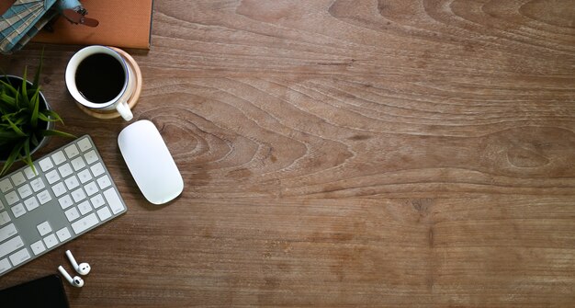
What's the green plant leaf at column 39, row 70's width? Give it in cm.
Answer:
0.7cm
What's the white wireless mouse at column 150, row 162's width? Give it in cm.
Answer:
5.7cm
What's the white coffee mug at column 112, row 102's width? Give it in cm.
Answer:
7.9cm
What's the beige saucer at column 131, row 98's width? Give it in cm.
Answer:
8.6cm
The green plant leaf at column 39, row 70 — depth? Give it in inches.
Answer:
41.8in
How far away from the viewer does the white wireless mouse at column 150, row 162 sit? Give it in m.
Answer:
1.133m
